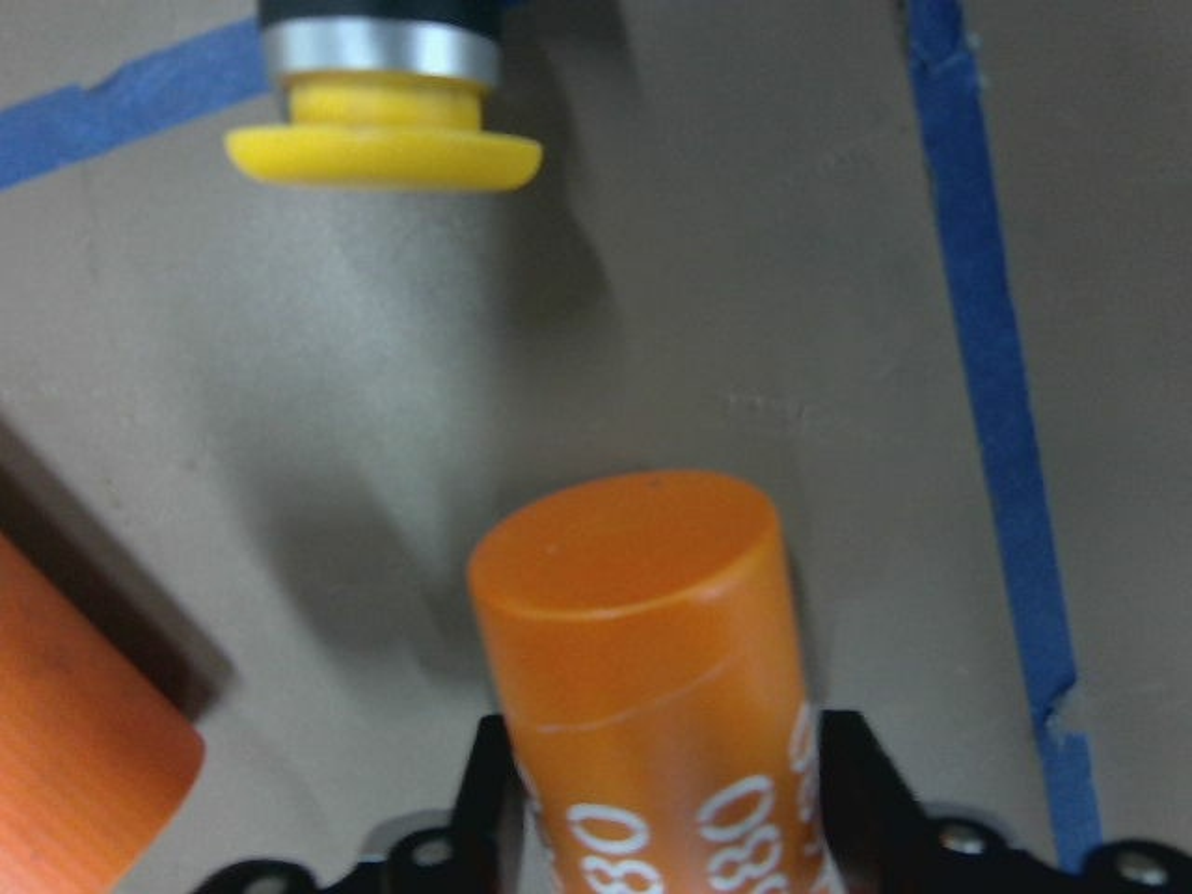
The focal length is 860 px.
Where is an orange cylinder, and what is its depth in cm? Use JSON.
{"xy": [630, 596], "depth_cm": 10.8}
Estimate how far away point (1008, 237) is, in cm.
13.8
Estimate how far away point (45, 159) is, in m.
0.128
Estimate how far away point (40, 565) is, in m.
0.148
